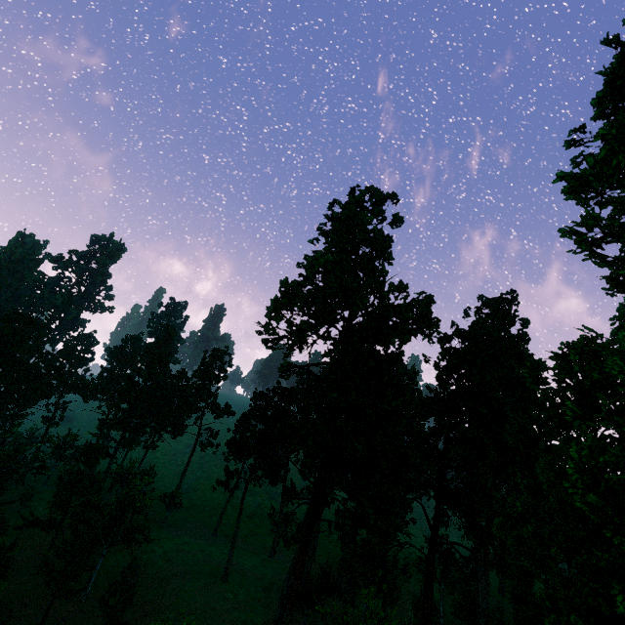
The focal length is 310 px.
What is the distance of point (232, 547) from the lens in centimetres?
3856

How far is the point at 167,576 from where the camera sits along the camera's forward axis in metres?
36.2

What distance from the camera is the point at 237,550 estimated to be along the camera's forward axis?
48.2m

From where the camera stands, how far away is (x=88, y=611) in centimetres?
3095

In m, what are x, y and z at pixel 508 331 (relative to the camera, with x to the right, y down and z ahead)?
(25.96, 2.53, 41.44)

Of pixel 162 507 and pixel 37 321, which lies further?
pixel 37 321

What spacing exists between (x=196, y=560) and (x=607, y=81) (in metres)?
58.4

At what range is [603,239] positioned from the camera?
9.70 m

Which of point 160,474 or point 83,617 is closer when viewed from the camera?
point 83,617

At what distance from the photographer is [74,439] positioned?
196ft

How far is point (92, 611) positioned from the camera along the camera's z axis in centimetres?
3111

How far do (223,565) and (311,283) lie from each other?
38608 mm

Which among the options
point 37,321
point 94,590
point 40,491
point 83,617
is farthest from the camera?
point 37,321

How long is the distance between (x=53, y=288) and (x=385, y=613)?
94766 millimetres

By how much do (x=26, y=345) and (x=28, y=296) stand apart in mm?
24771

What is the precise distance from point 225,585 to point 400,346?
35.2m

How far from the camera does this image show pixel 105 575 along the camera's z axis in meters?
35.7

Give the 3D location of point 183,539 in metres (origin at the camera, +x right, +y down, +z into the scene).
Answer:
(-19.01, 33.35, 45.91)

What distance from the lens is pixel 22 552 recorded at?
39.7 m

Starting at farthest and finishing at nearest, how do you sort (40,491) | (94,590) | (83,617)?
(40,491)
(94,590)
(83,617)

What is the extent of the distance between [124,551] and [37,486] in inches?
1155

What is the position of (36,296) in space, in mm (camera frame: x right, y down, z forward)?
(-68142, -3980, 77188)

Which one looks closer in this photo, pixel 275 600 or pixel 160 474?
pixel 275 600
